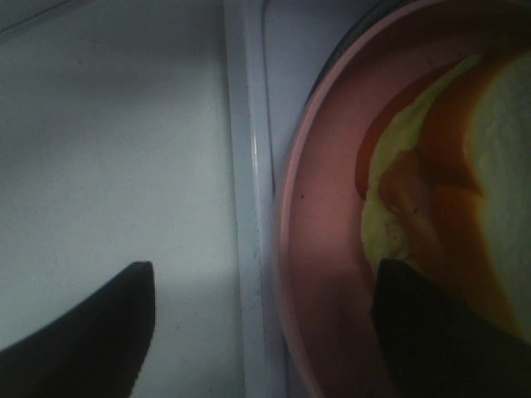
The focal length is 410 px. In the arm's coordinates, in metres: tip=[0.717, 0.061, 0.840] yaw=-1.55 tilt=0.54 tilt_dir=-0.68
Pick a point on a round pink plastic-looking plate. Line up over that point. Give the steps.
Round pink plastic-looking plate: at (323, 274)
Where the gripper would land: (193, 250)
Offset right in the picture ≈ 0.041 m
Offset up in the picture ≈ -0.004 m
Picture right, in the arm's axes = (cos(yaw), sin(yaw)) = (cos(-1.55), sin(-1.55)) = (0.021, -1.000)
Picture up, in the arm's axes = (-sin(yaw), cos(yaw)) = (1.000, 0.021)
Move = offset right * picture right + offset up * picture up = 0.041 * (0.021, -1.000) + (-0.004) * (1.000, 0.021) = (-0.003, -0.041) m
Goal = tip + move = (0.717, 0.061) + (-0.003, -0.041) = (0.714, 0.020) m
Length of the move = sqrt((-0.003)^2 + (-0.041)^2) = 0.041 m
Already lined up (within 0.02 m)? 0.041 >= 0.02, so no
